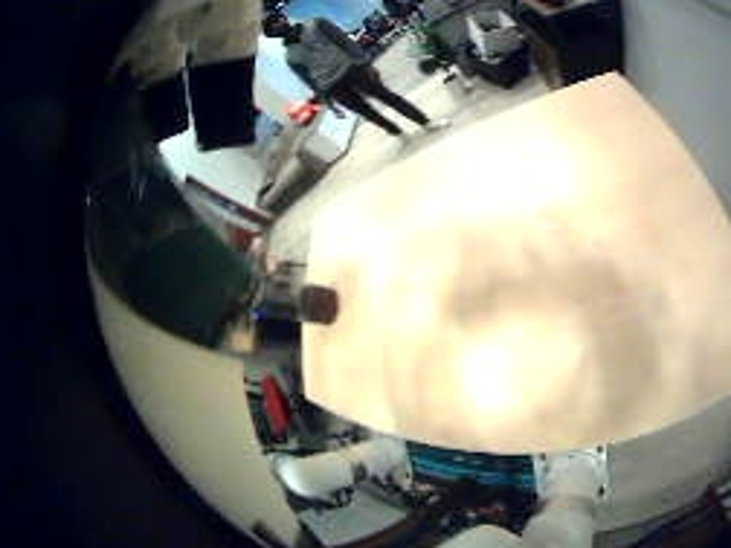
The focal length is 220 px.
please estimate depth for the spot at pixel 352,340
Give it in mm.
664 mm
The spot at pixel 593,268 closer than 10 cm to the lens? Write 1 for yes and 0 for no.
0
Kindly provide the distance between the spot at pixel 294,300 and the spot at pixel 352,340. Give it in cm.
19.1 cm
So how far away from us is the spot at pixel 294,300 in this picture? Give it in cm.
65.6 cm
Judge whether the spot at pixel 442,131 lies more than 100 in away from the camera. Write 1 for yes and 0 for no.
0
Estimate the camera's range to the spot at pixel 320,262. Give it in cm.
90.3 cm
